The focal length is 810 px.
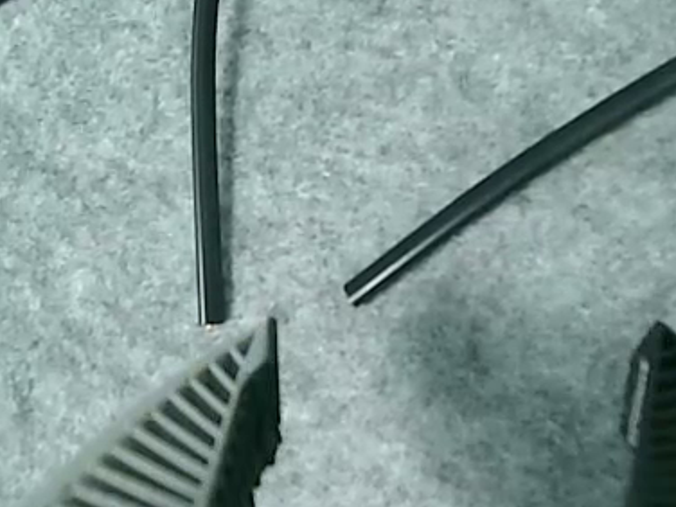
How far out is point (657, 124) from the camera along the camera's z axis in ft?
0.436

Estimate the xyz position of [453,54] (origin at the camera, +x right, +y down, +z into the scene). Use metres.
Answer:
(0.021, -0.036, 0.147)

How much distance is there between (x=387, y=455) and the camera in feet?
0.481

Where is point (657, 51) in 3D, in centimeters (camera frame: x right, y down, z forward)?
(5.4, -3.4, 13.4)

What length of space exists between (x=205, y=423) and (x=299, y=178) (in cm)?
6.8

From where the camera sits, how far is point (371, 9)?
153 mm

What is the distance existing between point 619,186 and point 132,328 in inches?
3.88

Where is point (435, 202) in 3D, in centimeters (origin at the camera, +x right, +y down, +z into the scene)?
(1.8, -0.9, 14.6)

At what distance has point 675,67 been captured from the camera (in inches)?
5.08

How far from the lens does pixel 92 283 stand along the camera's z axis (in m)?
0.172

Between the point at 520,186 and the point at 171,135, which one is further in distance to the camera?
the point at 171,135

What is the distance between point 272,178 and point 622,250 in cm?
6.7

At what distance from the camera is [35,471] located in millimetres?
174

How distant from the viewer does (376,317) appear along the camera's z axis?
0.488ft

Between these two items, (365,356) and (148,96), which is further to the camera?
(148,96)

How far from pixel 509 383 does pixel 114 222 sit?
0.287 ft

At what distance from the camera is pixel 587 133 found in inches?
5.25

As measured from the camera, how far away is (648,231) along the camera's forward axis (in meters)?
0.133

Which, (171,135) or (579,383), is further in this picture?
(171,135)

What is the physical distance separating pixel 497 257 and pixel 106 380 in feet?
0.274

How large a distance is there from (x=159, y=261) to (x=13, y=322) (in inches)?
1.50
